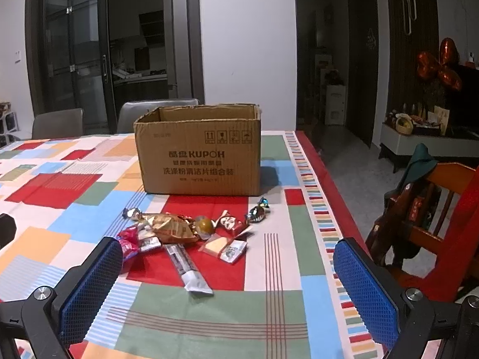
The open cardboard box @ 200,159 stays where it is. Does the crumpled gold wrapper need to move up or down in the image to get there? Up.
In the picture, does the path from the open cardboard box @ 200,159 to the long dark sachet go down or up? Down.
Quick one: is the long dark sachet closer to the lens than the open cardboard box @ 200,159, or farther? Closer.
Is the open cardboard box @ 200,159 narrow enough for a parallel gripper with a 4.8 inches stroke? No.
